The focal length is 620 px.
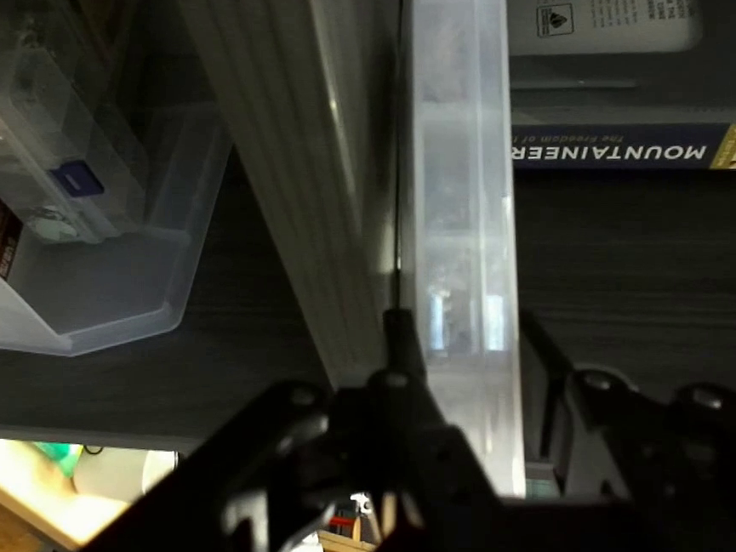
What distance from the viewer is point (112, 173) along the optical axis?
1.220ft

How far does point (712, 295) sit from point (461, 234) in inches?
10.33

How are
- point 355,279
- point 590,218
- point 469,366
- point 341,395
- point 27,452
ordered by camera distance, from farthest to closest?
1. point 27,452
2. point 590,218
3. point 355,279
4. point 469,366
5. point 341,395

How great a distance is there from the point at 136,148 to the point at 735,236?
1.241ft

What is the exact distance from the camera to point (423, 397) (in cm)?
12.1

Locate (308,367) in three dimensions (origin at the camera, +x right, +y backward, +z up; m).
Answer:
(-0.035, -0.358, -0.053)

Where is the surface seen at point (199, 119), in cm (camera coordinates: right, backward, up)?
(-13.1, -48.3, 12.2)

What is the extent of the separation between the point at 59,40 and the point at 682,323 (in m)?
0.370

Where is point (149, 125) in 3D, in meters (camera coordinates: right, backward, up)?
(-0.167, -0.474, 0.115)

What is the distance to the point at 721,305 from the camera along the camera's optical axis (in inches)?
13.81

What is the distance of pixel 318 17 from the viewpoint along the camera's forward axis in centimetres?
11.4

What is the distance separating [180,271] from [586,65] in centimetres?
27.2

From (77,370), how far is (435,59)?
1.008 ft

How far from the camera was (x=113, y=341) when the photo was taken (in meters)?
0.379

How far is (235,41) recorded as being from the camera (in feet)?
0.388

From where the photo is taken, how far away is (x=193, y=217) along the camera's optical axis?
16.72 inches

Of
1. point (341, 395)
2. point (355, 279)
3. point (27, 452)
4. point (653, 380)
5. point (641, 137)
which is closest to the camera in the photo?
point (341, 395)

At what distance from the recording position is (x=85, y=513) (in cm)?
91.4

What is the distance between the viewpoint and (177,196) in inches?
17.07

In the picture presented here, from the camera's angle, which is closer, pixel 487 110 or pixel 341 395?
pixel 341 395

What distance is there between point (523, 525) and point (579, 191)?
1.128 feet
